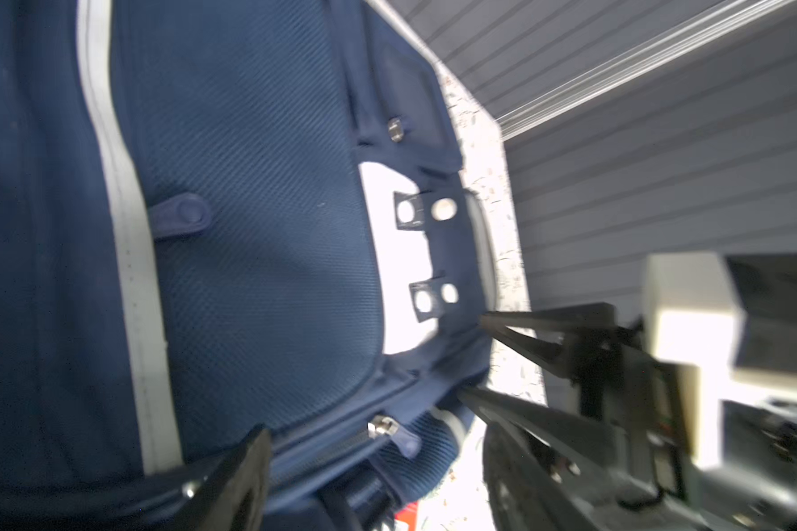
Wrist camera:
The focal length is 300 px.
gripper to the bag at pixel (277, 300) move?? left right up down fwd back
Give it in m. Number only. Positive means right and up and forward. Answer: -0.039, +0.020, +0.046
